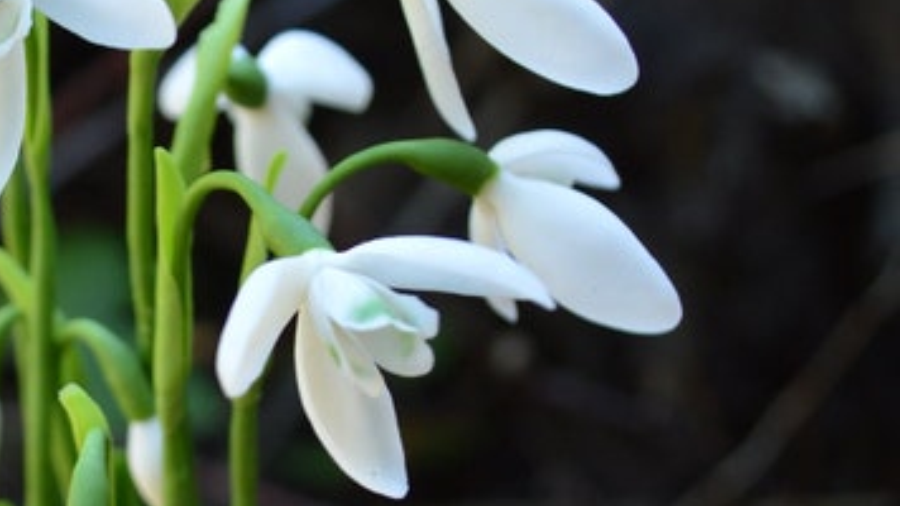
how far is it the surface at x=547, y=54 to the green stem at x=41, y=454 0.084 metres.
If I'm looking through this camera, how far away is the white flower at x=357, y=335? 0.292 metres.
Quick one: depth of the surface at x=562, y=251? 0.303 metres.
I'd like to know the distance between the white flower at x=357, y=335 and the surface at x=567, y=246. 0.029 metres.
Estimate depth: the white petal at x=532, y=16. 0.299 metres.
